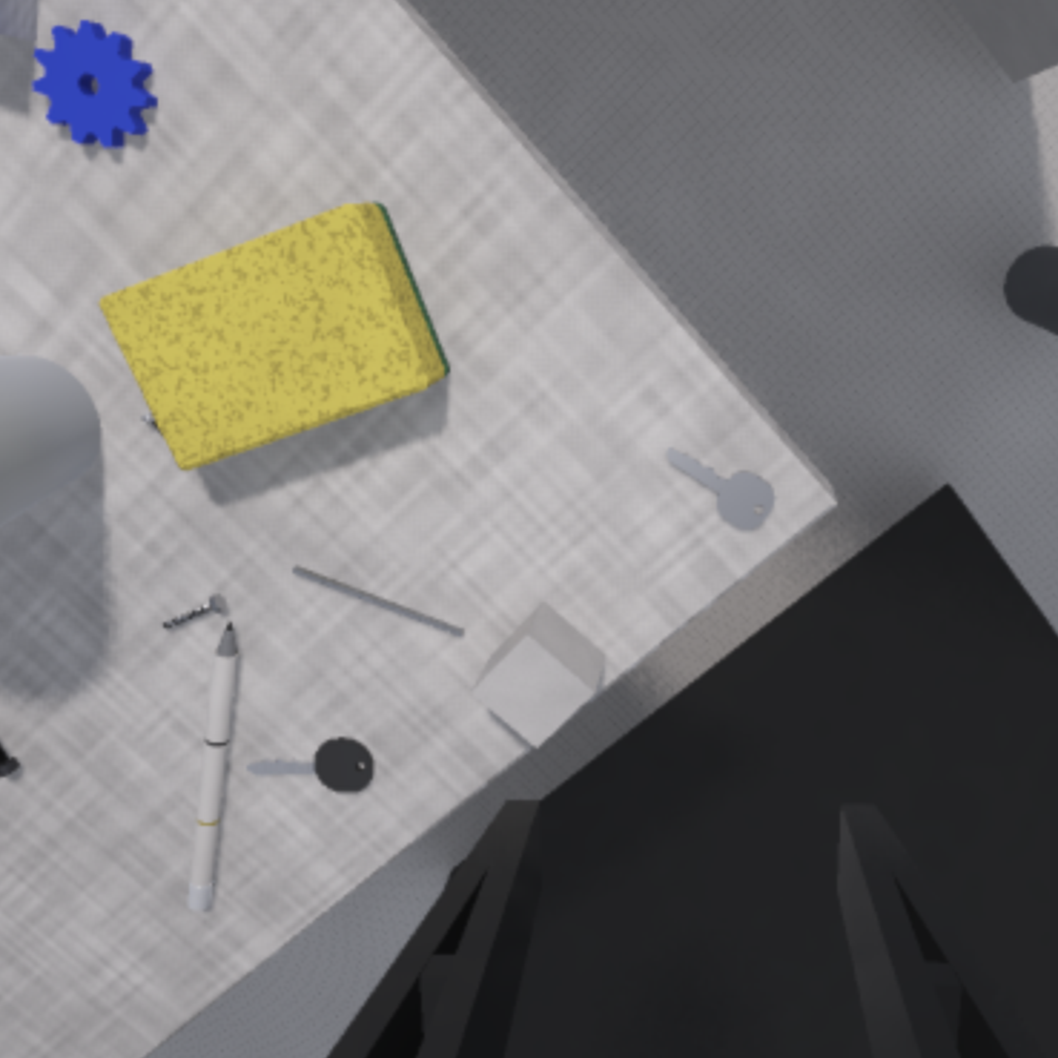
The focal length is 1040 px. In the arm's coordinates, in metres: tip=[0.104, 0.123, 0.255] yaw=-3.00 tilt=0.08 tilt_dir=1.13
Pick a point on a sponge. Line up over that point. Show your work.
Sponge: pixel (279, 334)
Spot straight below the gripper: (727, 387)
Error right in the image ≈ -0.144 m
Error up in the image ≈ 0.022 m
Image right, in the arm's axes = (cos(yaw), sin(yaw)) = (cos(-3.00), sin(-3.00)) = (-0.990, -0.141)
Image up, in the arm's axes = (-sin(yaw), cos(yaw)) = (0.141, -0.990)
Move = error right × image right + error up × image up = -0.144 × (-0.990, -0.141) + 0.022 × (0.141, -0.990) = (0.146, -0.001) m
New position = tip + move = (0.104, 0.123) + (0.146, -0.001) = (0.250, 0.122) m
Distance to move = √(0.146² + (-0.001)²) = 0.146 m
Lined up already (within 0.02 m)? 0.146 ≥ 0.02, so no
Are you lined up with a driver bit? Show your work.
Driver bit: pixel (377, 600)
Spot straight below the gripper: (727, 387)
Error right in the image ≈ -0.131 m
Error up in the image ≈ -0.082 m
Image right, in the arm's axes = (cos(yaw), sin(yaw)) = (cos(-3.00), sin(-3.00)) = (-0.990, -0.141)
Image up, in the arm's axes = (-sin(yaw), cos(yaw)) = (0.141, -0.990)
Move = error right × image right + error up × image up = -0.131 × (-0.990, -0.141) + (-0.082) × (0.141, -0.990) = (0.118, 0.100) m
New position = tip + move = (0.104, 0.123) + (0.118, 0.100) = (0.222, 0.223) m
Distance to move = √(0.118² + 0.100²) = 0.155 m
Lined up (within 0.02 m)? 0.155 ≥ 0.02, so no
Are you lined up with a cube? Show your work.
Cube: pixel (540, 675)
Spot straight below the gripper: (727, 387)
Error right in the image ≈ -0.063 m
Error up in the image ≈ -0.097 m
Image right, in the arm's axes = (cos(yaw), sin(yaw)) = (cos(-3.00), sin(-3.00)) = (-0.990, -0.141)
Image up, in the arm's axes = (-sin(yaw), cos(yaw)) = (0.141, -0.990)
Move = error right × image right + error up × image up = -0.063 × (-0.990, -0.141) + (-0.097) × (0.141, -0.990) = (0.049, 0.105) m
New position = tip + move = (0.104, 0.123) + (0.049, 0.105) = (0.153, 0.228) m
Distance to move = √(0.049² + 0.105²) = 0.116 m
Lined up (within 0.02 m)? 0.116 ≥ 0.02, so no
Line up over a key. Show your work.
Key: pixel (732, 491)
Spot straight below the gripper: (727, 387)
Error right in the image ≈ 0.003 m
Error up in the image ≈ -0.037 m
Image right, in the arm's axes = (cos(yaw), sin(yaw)) = (cos(-3.00), sin(-3.00)) = (-0.990, -0.141)
Image up, in the arm's axes = (-sin(yaw), cos(yaw)) = (0.141, -0.990)
Move = error right × image right + error up × image up = 0.003 × (-0.990, -0.141) + (-0.037) × (0.141, -0.990) = (-0.008, 0.036) m
New position = tip + move = (0.104, 0.123) + (-0.008, 0.036) = (0.096, 0.159) m
Distance to move = √((-0.008)² + 0.036²) = 0.037 m
Lined up already (within 0.02 m)? 0.037 ≥ 0.02, so no
